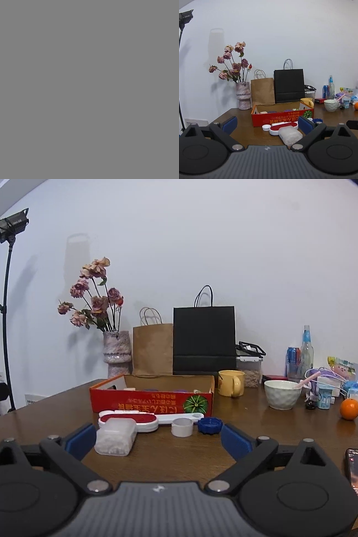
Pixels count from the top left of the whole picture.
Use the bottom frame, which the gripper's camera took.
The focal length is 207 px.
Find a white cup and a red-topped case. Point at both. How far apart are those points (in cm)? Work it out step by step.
White cup: at (181, 427), depth ≈ 39.8 cm
Red-topped case: at (146, 419), depth ≈ 43.4 cm
Gap in the image plane ≈ 7.3 cm
Depth gap = 43.4 − 39.8 = 3.6 cm
Straight-line distance = √(gap in the image plane² + depth gap²) = √(7.3² + 3.6²) = 8.1 cm
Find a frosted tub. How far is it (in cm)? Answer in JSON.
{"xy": [116, 439], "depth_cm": 33.3}
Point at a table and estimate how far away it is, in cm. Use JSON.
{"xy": [283, 437], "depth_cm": 35.2}
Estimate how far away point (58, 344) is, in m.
1.154
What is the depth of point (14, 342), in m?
1.300
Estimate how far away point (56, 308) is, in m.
1.113
